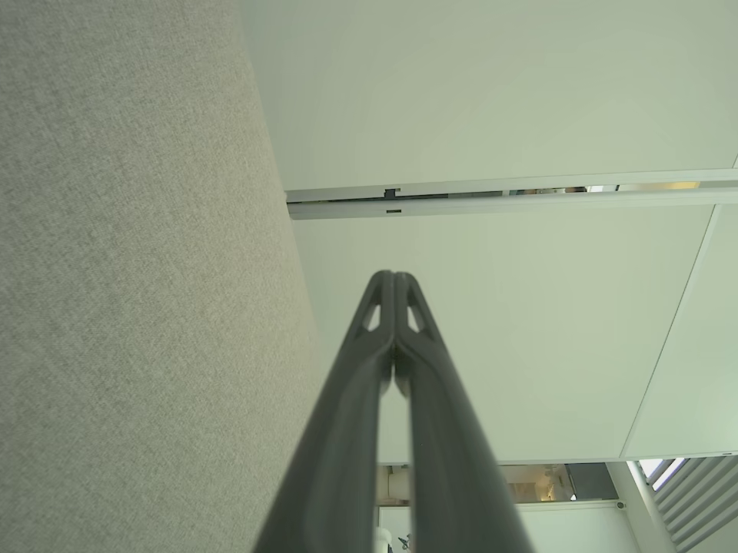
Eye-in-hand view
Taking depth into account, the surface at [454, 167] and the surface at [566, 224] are 30.4 cm apart.
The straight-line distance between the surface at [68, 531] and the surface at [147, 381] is 7.4 cm.
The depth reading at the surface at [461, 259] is 92.7 cm.
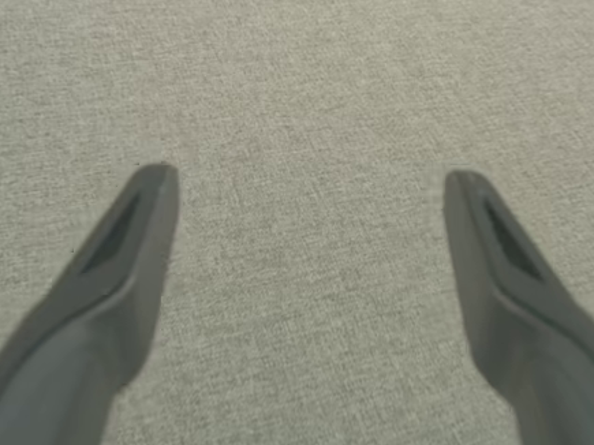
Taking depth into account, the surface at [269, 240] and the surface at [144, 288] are 12.9 cm apart.
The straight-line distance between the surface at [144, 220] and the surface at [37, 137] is 15.2 cm.
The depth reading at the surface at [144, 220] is 9.1 cm.
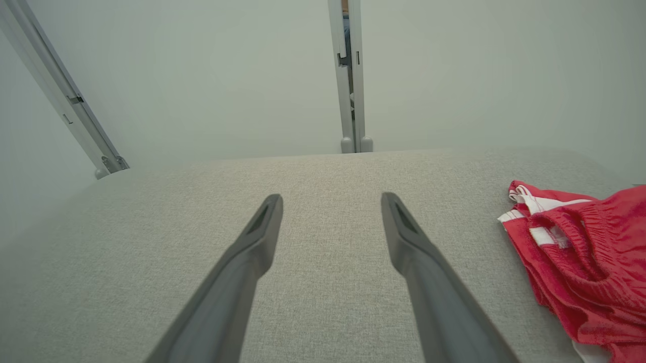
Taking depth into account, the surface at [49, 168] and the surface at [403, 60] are 115.9 cm apart.
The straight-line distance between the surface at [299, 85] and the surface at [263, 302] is 67.8 cm.
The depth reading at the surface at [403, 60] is 68.9 cm.
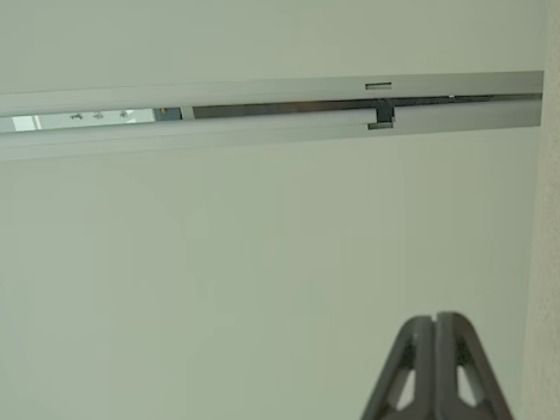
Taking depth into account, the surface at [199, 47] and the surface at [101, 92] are 14.9 cm apart.
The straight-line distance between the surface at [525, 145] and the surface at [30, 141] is 68.8 cm.
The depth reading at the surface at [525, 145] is 80.3 cm.
